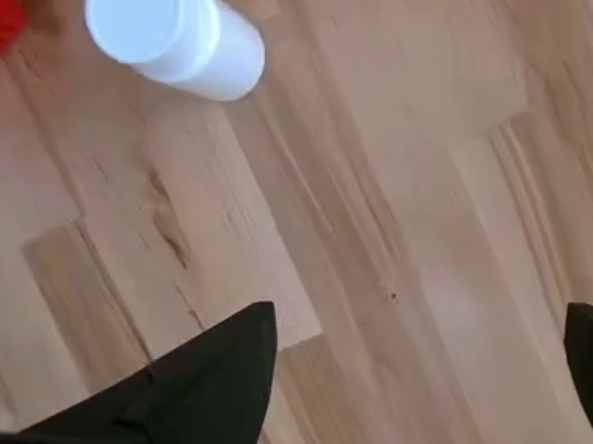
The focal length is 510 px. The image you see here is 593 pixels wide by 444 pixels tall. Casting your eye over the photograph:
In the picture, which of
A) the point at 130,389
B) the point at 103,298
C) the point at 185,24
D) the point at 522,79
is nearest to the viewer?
the point at 130,389

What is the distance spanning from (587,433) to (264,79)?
0.219m

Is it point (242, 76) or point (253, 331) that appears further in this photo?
point (242, 76)

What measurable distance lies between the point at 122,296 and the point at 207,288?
1.83 inches

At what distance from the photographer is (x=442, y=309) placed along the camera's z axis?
225 millimetres

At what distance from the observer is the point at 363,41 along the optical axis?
228mm

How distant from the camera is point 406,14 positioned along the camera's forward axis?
0.727ft

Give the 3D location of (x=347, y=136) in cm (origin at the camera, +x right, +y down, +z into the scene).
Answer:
(2.4, -3.9, 23.3)

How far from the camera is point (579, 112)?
20.2 centimetres

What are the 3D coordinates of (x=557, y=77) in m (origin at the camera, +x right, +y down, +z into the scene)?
(0.111, -0.062, 0.204)

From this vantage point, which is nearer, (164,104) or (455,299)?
(455,299)

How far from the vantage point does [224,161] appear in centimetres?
25.2

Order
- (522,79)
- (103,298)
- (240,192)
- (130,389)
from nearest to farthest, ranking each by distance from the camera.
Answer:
(130,389) < (522,79) < (240,192) < (103,298)

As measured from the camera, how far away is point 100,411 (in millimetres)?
66

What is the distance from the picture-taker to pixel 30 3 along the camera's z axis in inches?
10.84

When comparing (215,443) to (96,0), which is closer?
(215,443)

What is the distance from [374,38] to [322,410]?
0.175 metres

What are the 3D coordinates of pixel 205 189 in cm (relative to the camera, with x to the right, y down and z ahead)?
(-4.2, -1.5, 25.5)

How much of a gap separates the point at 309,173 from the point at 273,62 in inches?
2.12

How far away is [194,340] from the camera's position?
0.088 metres

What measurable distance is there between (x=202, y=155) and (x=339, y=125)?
0.068 m

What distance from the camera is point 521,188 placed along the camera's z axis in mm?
211

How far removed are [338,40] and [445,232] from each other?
0.325ft
